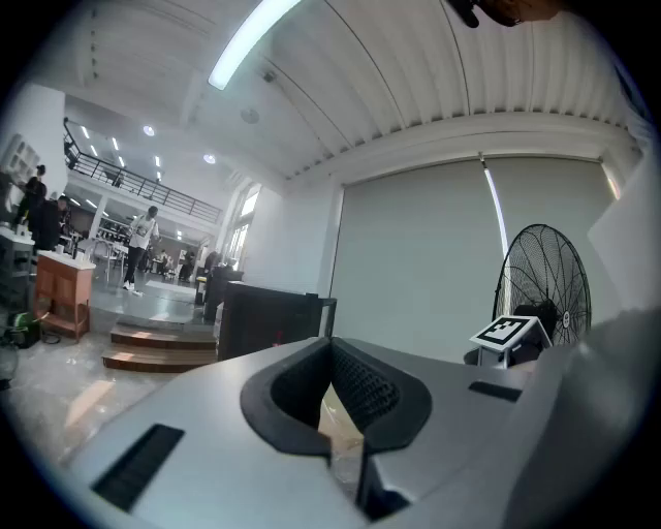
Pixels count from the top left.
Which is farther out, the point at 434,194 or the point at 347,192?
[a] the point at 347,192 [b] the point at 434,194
a
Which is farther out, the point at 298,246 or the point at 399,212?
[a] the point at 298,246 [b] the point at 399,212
a
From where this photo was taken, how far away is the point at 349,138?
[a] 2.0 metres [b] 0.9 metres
a
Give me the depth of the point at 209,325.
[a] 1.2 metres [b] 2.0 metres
b
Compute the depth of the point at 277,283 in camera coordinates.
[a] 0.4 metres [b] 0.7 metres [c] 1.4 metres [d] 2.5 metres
d
